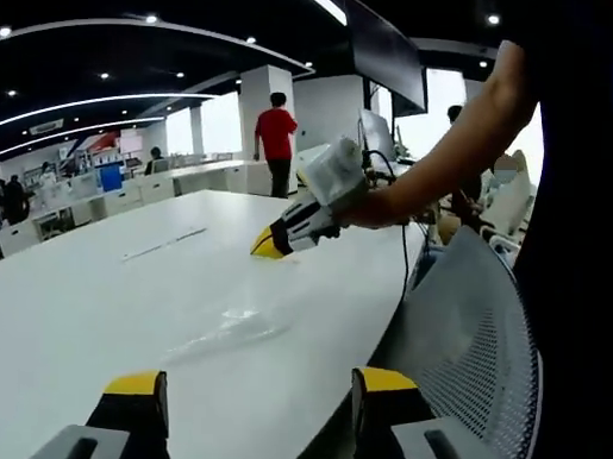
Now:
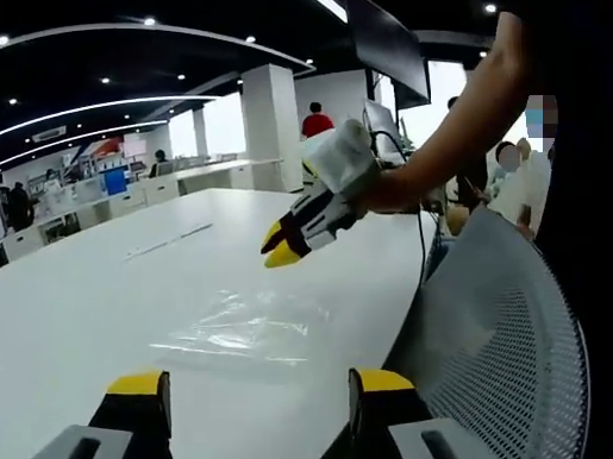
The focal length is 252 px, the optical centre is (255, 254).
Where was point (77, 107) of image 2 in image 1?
[75, 101]
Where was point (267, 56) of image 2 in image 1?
[266, 57]
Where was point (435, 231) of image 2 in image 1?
[423, 242]
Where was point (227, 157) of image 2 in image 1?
[223, 156]
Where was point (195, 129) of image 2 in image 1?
[192, 126]
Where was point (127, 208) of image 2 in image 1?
[123, 206]
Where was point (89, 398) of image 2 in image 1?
[90, 395]
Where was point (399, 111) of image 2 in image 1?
[395, 118]
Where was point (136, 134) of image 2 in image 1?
[132, 130]
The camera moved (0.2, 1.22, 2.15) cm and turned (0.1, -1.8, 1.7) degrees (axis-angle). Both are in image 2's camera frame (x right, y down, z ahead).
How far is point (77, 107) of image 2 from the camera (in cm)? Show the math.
In image 1: (75, 101)
Lens distortion: too large to triangulate
Depth ≈ 383.3 cm
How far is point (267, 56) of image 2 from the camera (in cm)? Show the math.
In image 1: (266, 57)
Lens distortion: too large to triangulate
Depth ≈ 369.3 cm
